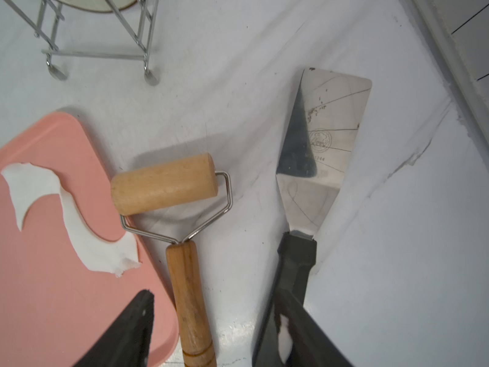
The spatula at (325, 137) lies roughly 18 cm from the fingertips.
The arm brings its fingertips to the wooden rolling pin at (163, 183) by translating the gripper 5 cm left, 1 cm up and 9 cm forward.
